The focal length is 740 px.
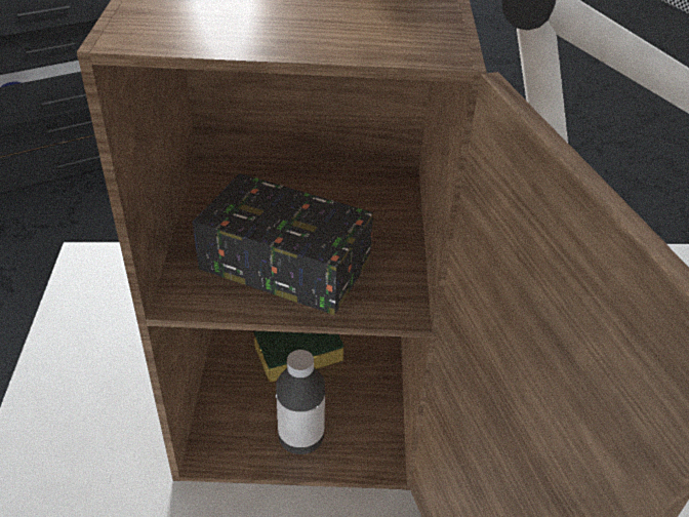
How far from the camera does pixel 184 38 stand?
0.541m

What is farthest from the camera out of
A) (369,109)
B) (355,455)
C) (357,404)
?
(357,404)

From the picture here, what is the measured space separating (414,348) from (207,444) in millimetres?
286

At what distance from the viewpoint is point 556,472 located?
0.518 m

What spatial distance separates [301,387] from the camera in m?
0.834

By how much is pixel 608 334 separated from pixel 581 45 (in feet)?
2.085

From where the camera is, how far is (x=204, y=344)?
1.001 metres

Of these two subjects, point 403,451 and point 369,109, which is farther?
point 403,451

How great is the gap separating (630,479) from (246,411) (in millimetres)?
600

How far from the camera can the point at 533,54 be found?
953mm

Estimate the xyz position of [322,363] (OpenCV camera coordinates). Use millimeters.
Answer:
(-30, 143, 1002)

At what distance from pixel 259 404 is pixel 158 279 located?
28.8cm

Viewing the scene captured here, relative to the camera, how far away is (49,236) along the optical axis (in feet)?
8.076

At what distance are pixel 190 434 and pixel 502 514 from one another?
44.3 centimetres

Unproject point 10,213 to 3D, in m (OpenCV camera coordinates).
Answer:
(-1.144, -0.153, 2.543)

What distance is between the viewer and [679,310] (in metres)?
0.363

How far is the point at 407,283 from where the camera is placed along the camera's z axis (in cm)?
74.6

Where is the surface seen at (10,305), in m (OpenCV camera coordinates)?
(-0.999, 0.140, 2.221)

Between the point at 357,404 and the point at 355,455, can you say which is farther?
the point at 357,404

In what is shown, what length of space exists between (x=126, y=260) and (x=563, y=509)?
0.408m

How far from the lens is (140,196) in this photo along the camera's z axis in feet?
2.175

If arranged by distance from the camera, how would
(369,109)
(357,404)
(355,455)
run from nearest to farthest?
(369,109)
(355,455)
(357,404)
